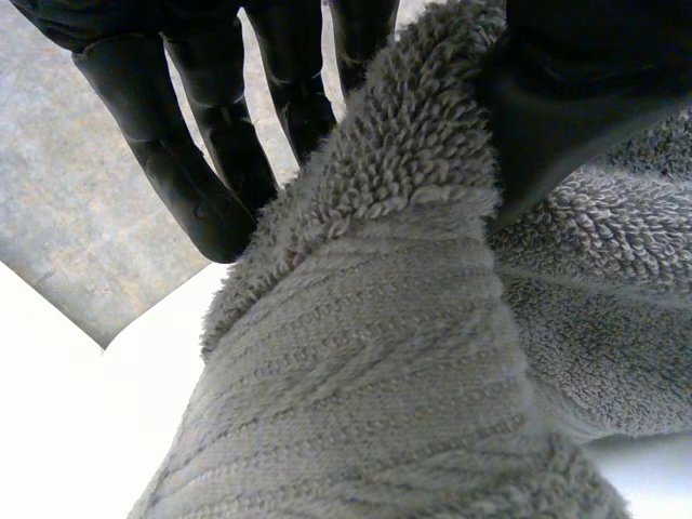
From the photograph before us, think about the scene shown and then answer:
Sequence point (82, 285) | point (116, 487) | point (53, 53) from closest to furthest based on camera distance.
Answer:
point (116, 487) → point (53, 53) → point (82, 285)

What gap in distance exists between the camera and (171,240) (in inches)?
26.98

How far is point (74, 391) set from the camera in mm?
556

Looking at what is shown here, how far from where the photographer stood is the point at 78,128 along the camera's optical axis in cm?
59.4

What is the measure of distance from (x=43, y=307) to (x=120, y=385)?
0.195m

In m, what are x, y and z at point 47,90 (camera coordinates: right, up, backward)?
(-0.405, 0.234, -0.568)

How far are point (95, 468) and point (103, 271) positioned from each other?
338 mm

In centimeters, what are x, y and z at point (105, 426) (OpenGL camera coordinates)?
(-27.3, -18.5, -47.6)

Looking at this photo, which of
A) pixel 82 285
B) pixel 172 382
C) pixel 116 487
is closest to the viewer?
pixel 116 487

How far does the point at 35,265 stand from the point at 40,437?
0.281 meters

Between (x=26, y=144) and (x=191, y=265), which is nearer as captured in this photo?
(x=26, y=144)

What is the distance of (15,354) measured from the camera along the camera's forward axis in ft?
1.681

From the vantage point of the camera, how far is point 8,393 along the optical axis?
1.522ft

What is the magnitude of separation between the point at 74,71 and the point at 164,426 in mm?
489

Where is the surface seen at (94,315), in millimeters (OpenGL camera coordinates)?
(-405, -84, -676)

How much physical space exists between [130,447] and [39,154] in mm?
431

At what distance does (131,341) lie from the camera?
0.642m

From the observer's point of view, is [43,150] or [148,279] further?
[148,279]

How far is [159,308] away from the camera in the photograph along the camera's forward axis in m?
0.682

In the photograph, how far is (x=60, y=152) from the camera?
595mm

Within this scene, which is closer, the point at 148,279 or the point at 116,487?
the point at 116,487

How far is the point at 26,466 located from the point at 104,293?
0.303 m

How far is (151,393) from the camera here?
1.580 feet
